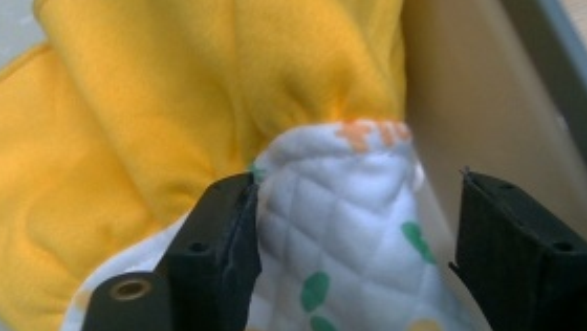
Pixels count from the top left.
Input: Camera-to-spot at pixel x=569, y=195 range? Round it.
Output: It's roughly 10cm from the lens.
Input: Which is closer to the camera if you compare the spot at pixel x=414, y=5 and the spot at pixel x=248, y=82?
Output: The nearer one is the spot at pixel x=248, y=82.
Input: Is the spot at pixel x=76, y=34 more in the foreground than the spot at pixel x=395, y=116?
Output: Nope
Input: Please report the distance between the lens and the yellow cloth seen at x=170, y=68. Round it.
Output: Somewhere near 12cm.
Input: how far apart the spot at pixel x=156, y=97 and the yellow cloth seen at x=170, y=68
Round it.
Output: Roughly 1cm in a straight line.
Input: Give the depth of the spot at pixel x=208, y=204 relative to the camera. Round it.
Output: Roughly 8cm.
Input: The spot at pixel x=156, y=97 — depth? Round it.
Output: Somewhere near 12cm.
